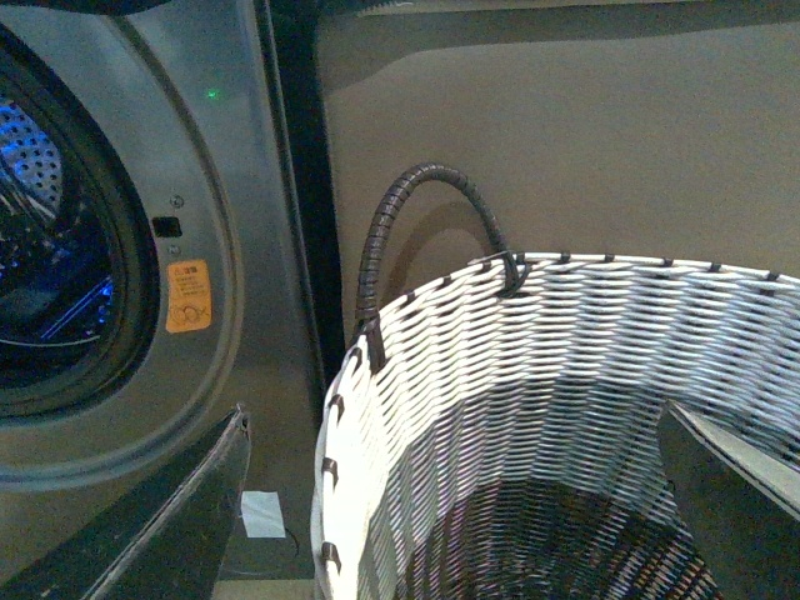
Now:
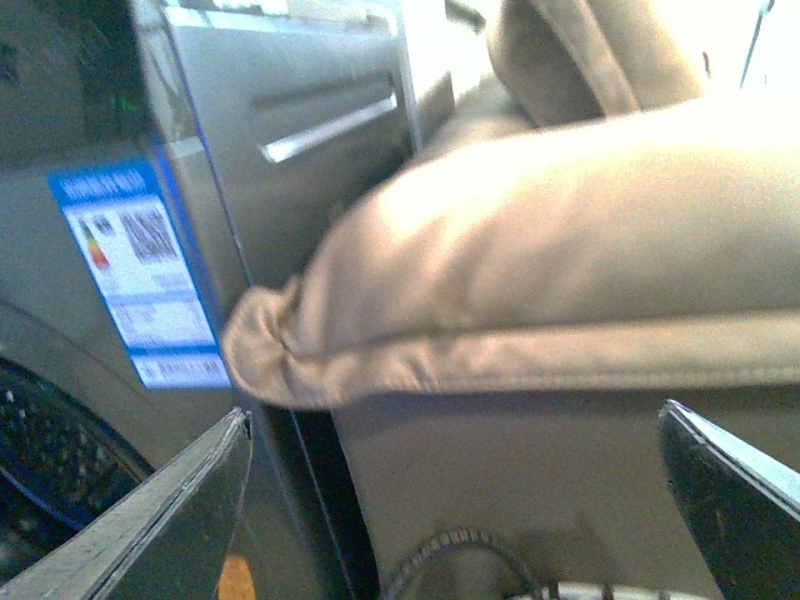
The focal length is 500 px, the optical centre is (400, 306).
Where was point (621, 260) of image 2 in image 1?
out of view
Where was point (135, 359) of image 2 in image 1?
out of view
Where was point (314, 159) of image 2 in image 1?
out of view
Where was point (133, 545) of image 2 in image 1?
on the gripper
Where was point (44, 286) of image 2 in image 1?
out of view
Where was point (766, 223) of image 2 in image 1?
out of view
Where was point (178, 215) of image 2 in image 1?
out of view
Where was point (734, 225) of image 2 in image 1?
out of view
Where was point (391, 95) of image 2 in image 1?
out of view
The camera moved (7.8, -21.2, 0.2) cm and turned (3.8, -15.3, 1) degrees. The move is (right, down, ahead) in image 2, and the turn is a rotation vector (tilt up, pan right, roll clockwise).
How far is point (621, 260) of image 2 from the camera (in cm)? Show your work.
In image 1: out of view, so can't triangulate
Depth ≈ 22.7 cm
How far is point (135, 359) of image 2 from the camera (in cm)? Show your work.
In image 1: out of view, so can't triangulate
Depth ≈ 30.2 cm
